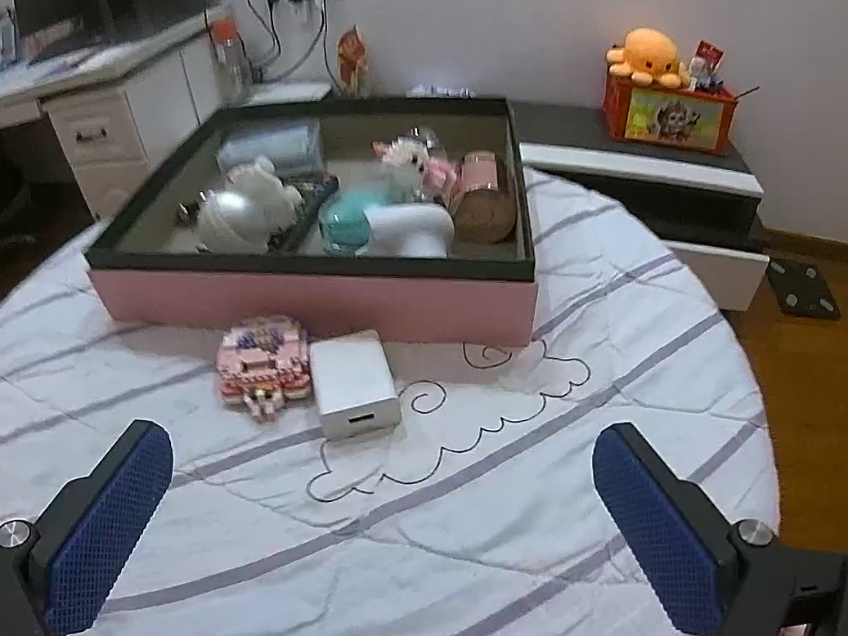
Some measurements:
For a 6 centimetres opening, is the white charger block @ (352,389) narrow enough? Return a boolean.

True

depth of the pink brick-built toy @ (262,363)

25.6 centimetres.

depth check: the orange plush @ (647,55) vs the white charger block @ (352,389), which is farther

The orange plush.

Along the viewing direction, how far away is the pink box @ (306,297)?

27.5 centimetres.

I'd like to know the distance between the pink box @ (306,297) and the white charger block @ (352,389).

6.2 centimetres.

